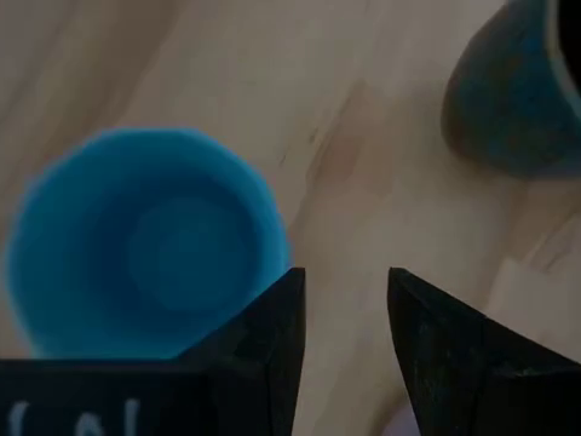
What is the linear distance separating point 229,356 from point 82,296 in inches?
4.67

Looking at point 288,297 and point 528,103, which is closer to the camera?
point 288,297

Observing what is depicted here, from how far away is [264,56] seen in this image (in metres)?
0.24

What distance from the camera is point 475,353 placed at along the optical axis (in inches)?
2.35

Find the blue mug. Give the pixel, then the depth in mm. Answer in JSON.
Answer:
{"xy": [145, 242], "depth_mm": 216}

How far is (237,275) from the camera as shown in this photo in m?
0.22

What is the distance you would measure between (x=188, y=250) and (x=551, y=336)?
245 mm

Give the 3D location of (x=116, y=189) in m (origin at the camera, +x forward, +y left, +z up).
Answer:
(0.171, 0.073, 0.012)

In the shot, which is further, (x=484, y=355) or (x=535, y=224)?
(x=535, y=224)

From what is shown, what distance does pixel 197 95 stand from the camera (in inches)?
9.11

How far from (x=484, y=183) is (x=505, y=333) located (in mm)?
213

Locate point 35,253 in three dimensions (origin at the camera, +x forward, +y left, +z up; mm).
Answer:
(133, 83, -12)

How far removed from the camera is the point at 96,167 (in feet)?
0.48

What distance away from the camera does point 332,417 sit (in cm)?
23.1

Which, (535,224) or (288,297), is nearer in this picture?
(288,297)

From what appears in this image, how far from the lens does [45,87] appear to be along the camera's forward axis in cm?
22.1

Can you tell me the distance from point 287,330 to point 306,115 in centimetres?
18.6

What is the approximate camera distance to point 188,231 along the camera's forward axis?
22.1 cm
